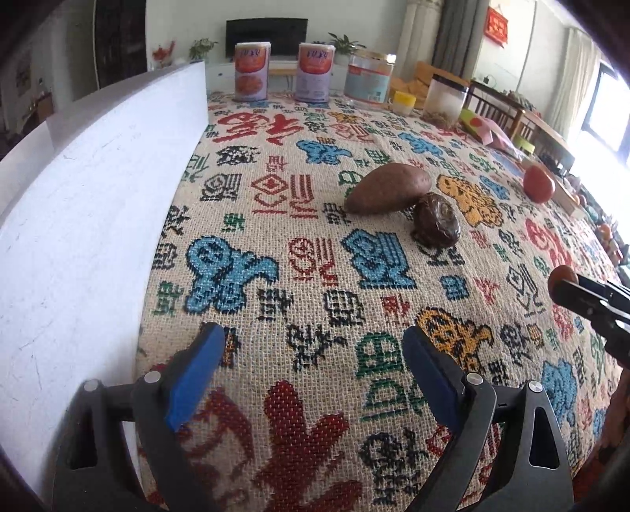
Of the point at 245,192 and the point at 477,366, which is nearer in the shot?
the point at 477,366

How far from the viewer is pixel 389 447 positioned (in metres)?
0.087

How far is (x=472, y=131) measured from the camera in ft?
1.370

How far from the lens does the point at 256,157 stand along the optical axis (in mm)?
230

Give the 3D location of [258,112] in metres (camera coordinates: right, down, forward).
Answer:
(-0.085, -0.234, 0.327)

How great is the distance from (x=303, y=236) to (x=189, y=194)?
0.357 ft

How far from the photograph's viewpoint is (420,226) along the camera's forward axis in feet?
0.545

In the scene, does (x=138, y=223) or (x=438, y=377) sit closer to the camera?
(x=438, y=377)

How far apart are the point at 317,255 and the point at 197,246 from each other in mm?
81

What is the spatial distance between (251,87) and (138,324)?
424 mm

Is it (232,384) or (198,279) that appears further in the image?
(198,279)

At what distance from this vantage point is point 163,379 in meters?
0.066

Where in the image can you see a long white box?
(79, 221)

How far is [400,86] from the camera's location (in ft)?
5.232

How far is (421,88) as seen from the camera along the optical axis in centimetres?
160.7

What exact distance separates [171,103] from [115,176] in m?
0.105

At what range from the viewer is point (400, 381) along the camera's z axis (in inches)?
4.30

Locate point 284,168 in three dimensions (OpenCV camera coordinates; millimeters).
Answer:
(-26, -89, 221)
